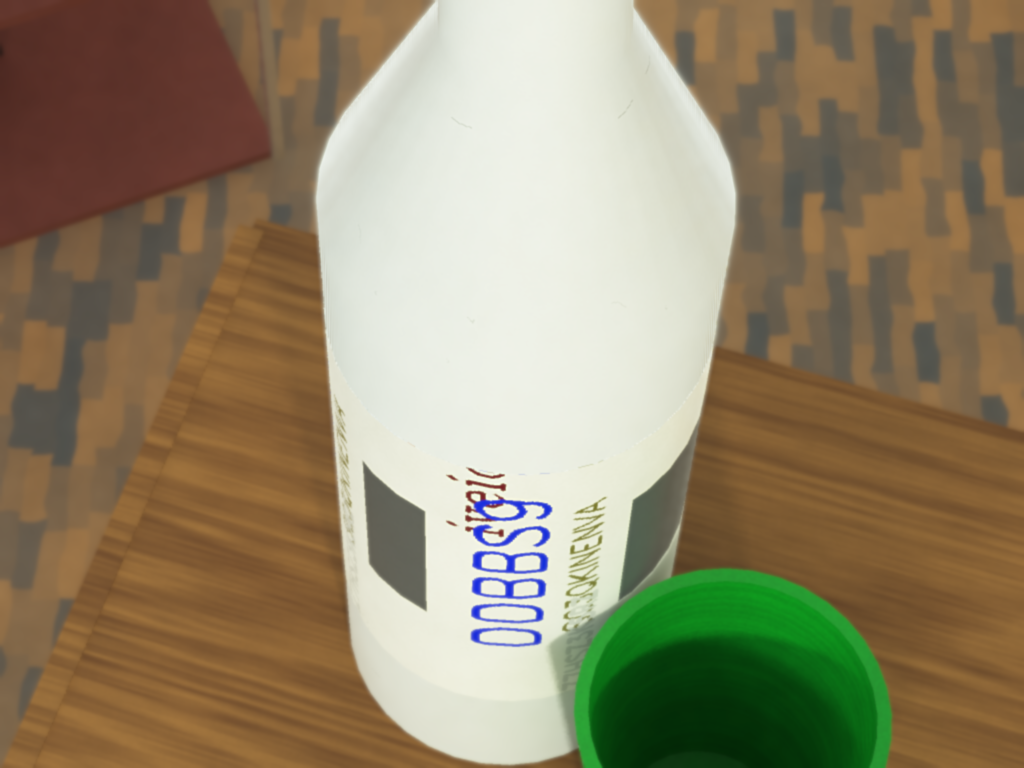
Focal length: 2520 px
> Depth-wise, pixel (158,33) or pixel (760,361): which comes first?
pixel (760,361)
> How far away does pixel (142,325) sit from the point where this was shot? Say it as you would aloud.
one hundred ninety-six centimetres
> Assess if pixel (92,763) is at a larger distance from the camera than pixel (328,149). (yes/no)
yes
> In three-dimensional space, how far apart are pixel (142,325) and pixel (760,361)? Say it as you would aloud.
one hundred thirty-five centimetres
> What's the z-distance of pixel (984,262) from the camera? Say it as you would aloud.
two hundred centimetres
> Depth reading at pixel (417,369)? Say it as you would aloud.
forty-four centimetres
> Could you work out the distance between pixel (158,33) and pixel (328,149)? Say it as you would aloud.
one hundred sixty-seven centimetres
